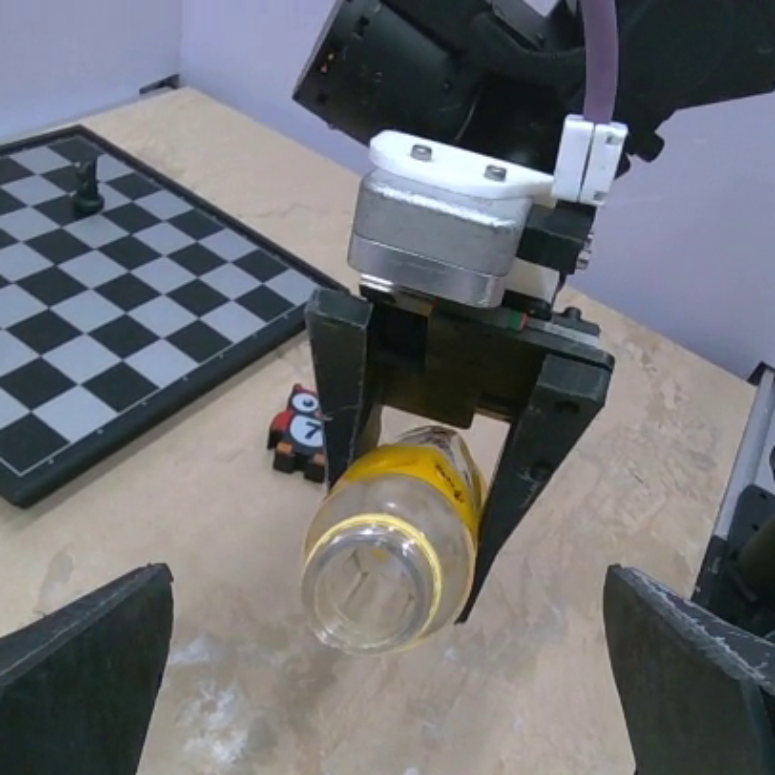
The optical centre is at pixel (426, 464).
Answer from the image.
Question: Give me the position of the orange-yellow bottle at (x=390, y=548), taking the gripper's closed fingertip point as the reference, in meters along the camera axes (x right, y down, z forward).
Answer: [0.000, -0.006, 0.014]

